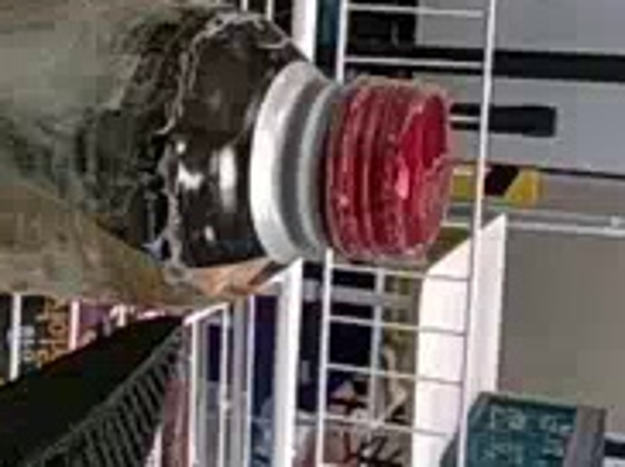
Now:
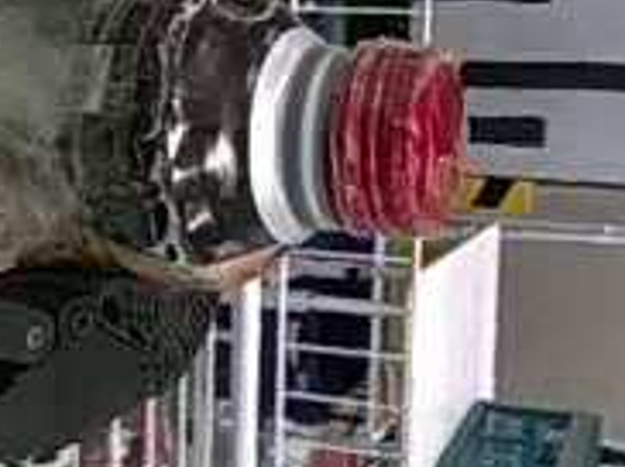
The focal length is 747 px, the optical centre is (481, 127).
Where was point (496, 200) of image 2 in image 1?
[503, 188]
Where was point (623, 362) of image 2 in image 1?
[624, 353]
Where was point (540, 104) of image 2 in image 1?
[553, 94]
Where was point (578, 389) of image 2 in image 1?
[578, 379]
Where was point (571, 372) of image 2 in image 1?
[573, 363]
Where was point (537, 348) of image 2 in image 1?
[539, 338]
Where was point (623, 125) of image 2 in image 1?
out of view
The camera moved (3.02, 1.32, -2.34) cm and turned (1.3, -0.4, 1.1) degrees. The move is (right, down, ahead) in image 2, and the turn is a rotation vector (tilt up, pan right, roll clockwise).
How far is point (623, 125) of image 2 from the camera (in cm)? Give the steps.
Same point in image 1: out of view, so can't triangulate
Estimated depth ≈ 203.0 cm
